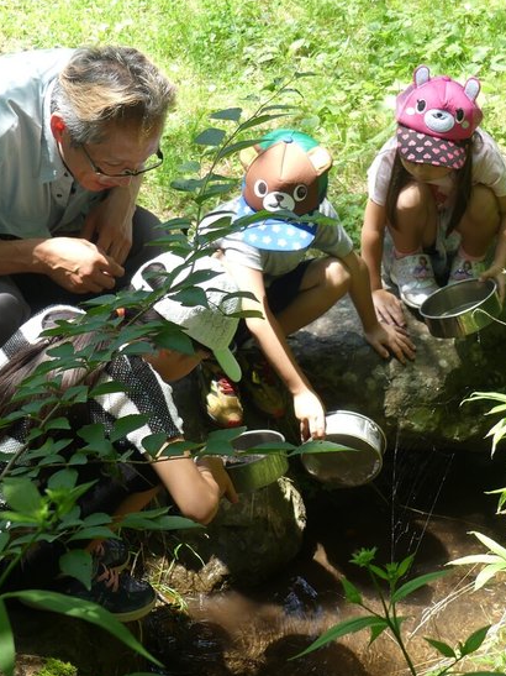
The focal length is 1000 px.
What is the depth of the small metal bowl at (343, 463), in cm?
317.2
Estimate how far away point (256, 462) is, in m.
2.86
